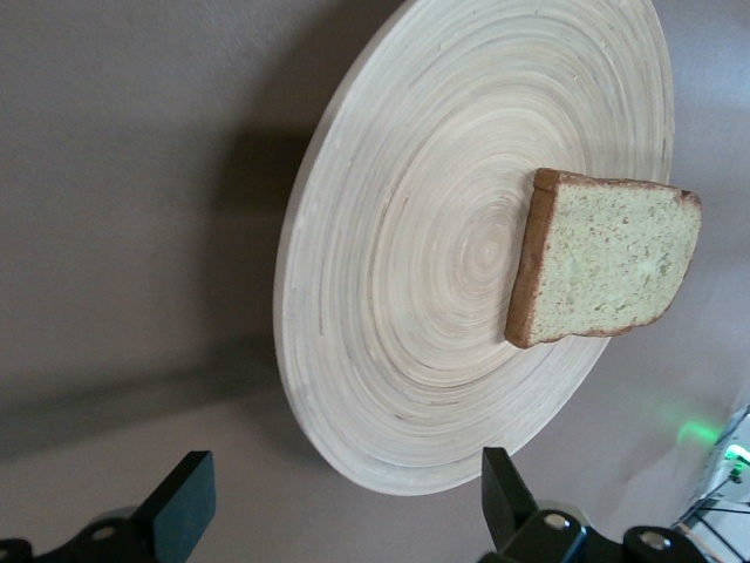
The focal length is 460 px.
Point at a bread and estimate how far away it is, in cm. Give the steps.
Location: (607, 249)
Opposite edges: (590, 336), (621, 179)
Size in pixels = sqrt((621 - 590)^2 + (336 - 179)^2) = 160 px
Real size: about 11.1 cm
Depth = focal length * real size / size in pixels = 460 * 11.1 / 160 = 31.9 cm
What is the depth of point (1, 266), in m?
0.15
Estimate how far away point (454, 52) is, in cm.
19.4
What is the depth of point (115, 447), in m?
0.20
